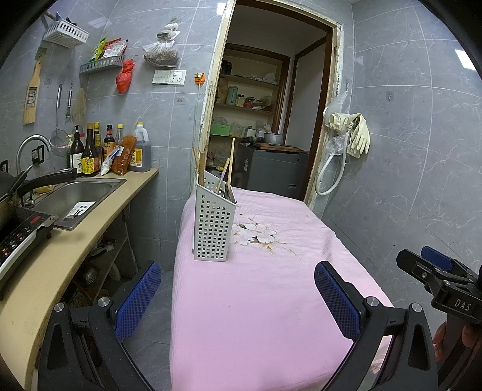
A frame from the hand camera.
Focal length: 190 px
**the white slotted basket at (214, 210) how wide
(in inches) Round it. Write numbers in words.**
three inches

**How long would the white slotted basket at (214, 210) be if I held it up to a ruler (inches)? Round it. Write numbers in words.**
seven inches

